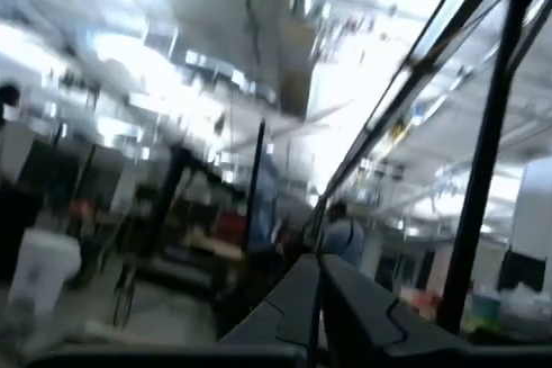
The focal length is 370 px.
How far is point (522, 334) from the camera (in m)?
1.654
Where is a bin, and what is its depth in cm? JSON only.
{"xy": [48, 259], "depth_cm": 339.7}
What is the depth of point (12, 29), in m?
3.822
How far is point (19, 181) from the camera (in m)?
3.947
